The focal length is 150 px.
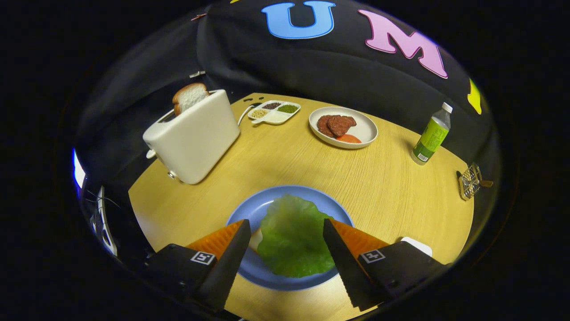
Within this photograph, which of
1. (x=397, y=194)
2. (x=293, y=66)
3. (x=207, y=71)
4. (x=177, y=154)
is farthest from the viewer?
(x=207, y=71)

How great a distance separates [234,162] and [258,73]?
1.891 ft

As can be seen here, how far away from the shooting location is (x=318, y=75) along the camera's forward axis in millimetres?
472

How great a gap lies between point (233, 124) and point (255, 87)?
0.488 meters

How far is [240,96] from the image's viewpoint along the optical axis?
2.482ft

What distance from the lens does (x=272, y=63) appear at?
501mm

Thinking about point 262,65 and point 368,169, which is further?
point 262,65

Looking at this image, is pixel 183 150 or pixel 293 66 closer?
pixel 183 150

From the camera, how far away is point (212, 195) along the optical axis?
0.892 feet

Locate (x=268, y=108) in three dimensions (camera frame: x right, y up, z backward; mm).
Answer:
(-75, 235, -477)

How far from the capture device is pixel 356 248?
0.270ft

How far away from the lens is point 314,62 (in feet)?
1.399

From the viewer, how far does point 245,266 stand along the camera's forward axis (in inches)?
6.47

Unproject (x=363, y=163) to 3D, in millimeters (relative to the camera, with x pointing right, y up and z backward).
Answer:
(171, 8, -311)

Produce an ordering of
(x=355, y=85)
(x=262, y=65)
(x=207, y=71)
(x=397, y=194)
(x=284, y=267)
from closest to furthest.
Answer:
(x=284, y=267) < (x=397, y=194) < (x=355, y=85) < (x=262, y=65) < (x=207, y=71)

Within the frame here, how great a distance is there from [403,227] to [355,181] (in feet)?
0.522

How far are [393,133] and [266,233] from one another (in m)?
0.486

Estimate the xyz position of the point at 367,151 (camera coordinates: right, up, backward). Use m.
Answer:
(0.198, 0.043, -0.334)

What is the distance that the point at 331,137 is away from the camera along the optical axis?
33.0cm

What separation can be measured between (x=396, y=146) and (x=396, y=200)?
0.203 meters

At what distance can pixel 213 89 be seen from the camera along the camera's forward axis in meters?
0.715

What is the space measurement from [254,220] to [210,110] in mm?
258

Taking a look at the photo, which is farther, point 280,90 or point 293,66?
point 280,90
